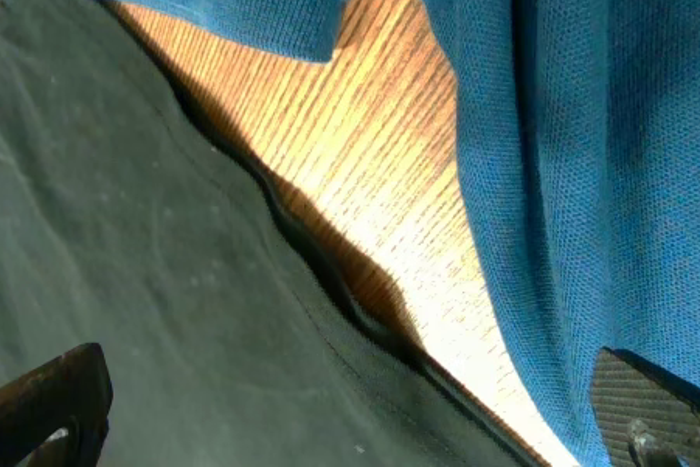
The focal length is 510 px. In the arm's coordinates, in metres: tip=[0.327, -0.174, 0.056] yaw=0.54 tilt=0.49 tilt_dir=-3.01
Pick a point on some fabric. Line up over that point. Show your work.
Fabric: at (123, 233)
Where the gripper would land: (459, 254)
Error right in the picture ~ -0.154 m
Error up in the picture ~ -0.018 m, ignoring height (the point only appears above the landing spot because of the viewpoint)
Picture right, in the arm's axes = (cos(yaw), sin(yaw)) = (cos(0.54), sin(0.54)) = (0.858, 0.514)
Picture up, in the arm's axes = (-sin(yaw), cos(yaw)) = (-0.514, 0.858)
Move = error right * picture right + error up * picture up = -0.154 * (0.858, 0.514) + (-0.018) * (-0.514, 0.858) = (-0.123, -0.095) m
Goal = tip + move = (0.327, -0.174) + (-0.123, -0.095) = (0.204, -0.269) m
Distance to move = sqrt((-0.123)**2 + (-0.095)**2) = 0.155 m
Lined up before moving (within 0.02 m)? 0.155 >= 0.02, so no
